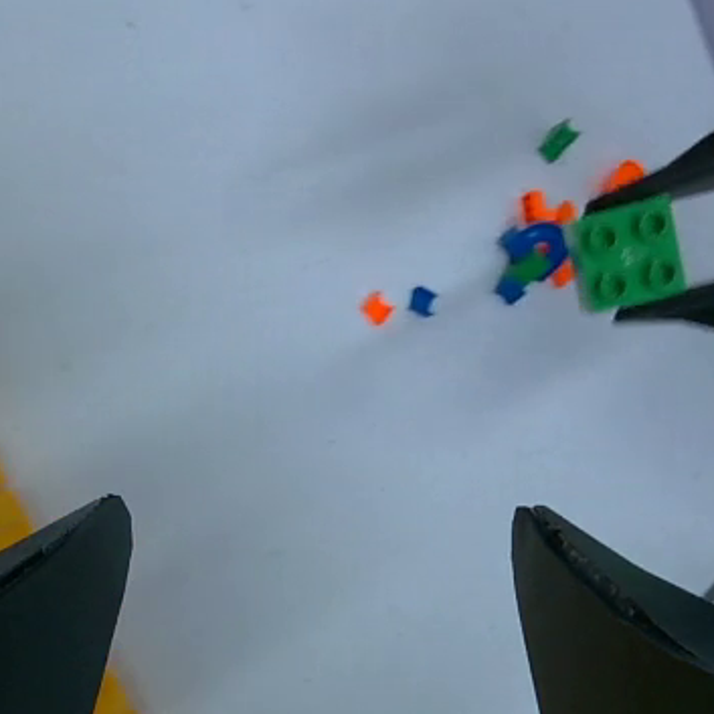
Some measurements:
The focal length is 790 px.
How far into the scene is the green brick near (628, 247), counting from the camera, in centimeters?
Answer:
25.4 centimeters
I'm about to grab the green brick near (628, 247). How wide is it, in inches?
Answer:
1.3 inches
